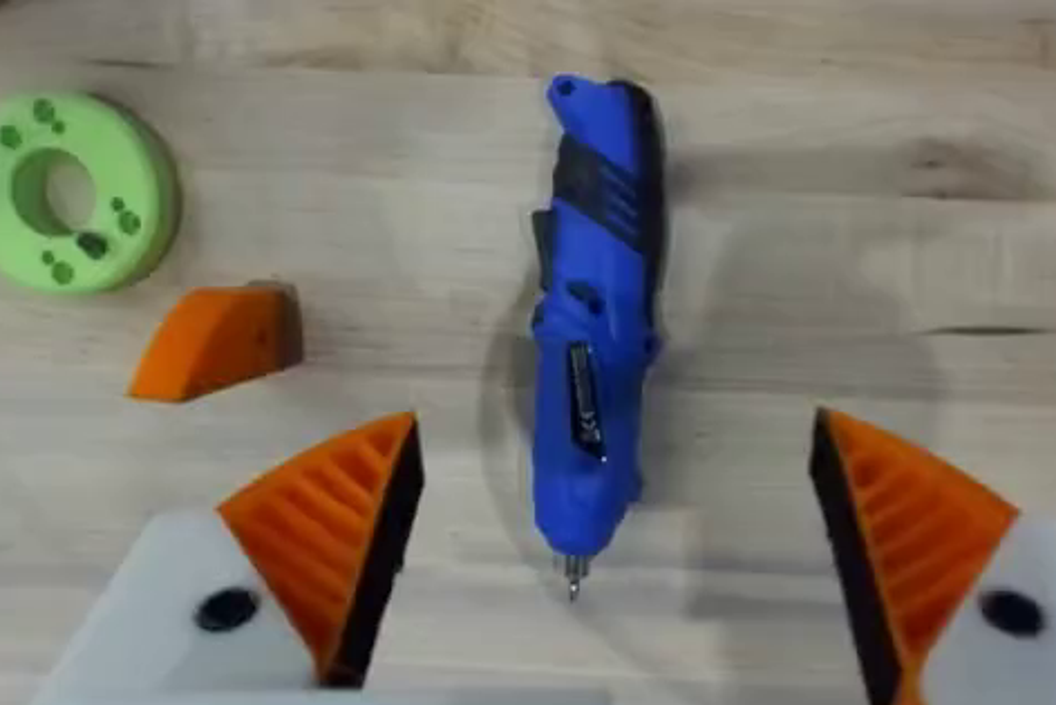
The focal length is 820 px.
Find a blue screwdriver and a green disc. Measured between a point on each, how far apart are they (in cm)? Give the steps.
Blue screwdriver: at (600, 227), depth ≈ 33.3 cm
Green disc: at (43, 130), depth ≈ 35.0 cm
Offset across the image ≈ 24.3 cm
Depth offset = 35.0 − 33.3 = 1.7 cm
Straight-line distance = √(offset across the image² + depth offset²) = √(24.3² + 1.7²) = 24.4 cm
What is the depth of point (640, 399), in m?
0.355
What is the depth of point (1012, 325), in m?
0.372
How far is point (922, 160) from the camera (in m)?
0.362
